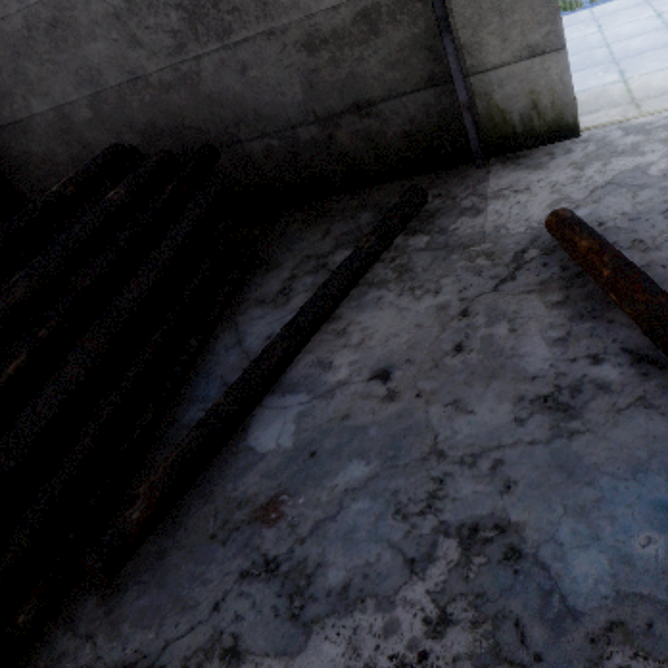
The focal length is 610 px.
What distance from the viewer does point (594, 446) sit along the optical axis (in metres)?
4.17

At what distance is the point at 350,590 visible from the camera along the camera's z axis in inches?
159

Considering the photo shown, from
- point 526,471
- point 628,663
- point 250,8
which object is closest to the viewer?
point 628,663

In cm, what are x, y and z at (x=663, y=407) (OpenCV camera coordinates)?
(227, 50, 419)

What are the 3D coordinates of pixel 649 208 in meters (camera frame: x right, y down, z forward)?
(3.21, -1.29, 6.03)

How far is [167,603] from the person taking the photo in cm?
452

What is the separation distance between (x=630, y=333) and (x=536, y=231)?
1.97m

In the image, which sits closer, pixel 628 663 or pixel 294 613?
pixel 628 663

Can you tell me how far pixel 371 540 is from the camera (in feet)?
14.0

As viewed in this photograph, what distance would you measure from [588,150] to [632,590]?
18.7ft

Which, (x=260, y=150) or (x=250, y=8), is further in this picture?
(x=260, y=150)

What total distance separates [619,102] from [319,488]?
7.16 meters

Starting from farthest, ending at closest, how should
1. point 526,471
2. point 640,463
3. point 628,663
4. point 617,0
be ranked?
point 617,0 → point 526,471 → point 640,463 → point 628,663

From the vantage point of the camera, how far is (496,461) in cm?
438

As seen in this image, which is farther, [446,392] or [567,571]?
[446,392]

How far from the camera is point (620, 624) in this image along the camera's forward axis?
10.8 ft

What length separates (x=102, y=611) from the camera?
4.69 metres

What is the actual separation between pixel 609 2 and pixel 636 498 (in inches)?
496

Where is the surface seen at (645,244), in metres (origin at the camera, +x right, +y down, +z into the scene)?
(2.94, -0.85, 5.61)

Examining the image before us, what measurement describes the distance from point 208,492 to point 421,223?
413 cm

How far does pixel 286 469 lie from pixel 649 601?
273 cm

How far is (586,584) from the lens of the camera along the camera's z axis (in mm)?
3514

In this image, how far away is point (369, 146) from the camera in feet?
28.2
